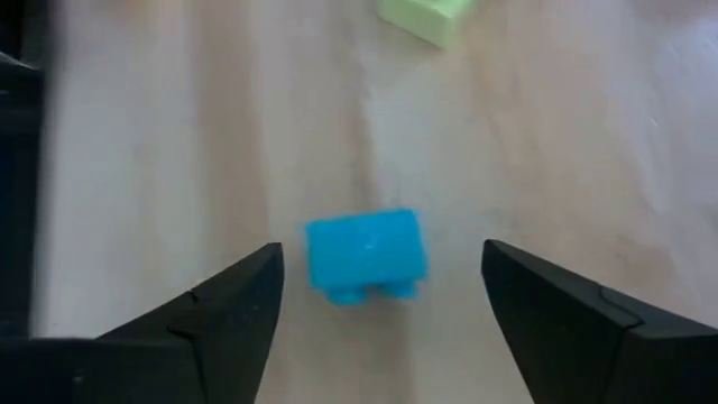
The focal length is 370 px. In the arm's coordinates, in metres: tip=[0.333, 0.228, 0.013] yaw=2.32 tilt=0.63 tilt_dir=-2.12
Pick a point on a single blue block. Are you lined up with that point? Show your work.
Single blue block: at (367, 255)
Going straight down, the gripper lands at: (392, 263)
Gap right in the image ≈ -0.006 m
Gap up in the image ≈ 0.002 m
Image right, in the arm's axes = (cos(yaw), sin(yaw)) = (cos(2.32), sin(2.32)) = (-0.681, 0.732)
Image up, in the arm's axes = (-sin(yaw), cos(yaw)) = (-0.732, -0.681)
Move = gap right × image right + gap up × image up = -0.006 × (-0.681, 0.732) + 0.002 × (-0.732, -0.681) = (0.003, -0.006) m
New position = tip + move = (0.333, 0.228) + (0.003, -0.006) = (0.336, 0.222) m
Length of the move = √(0.003² + (-0.006)²) = 0.007 m
Lined up (within 0.02 m)? 0.007 < 0.02, so yes
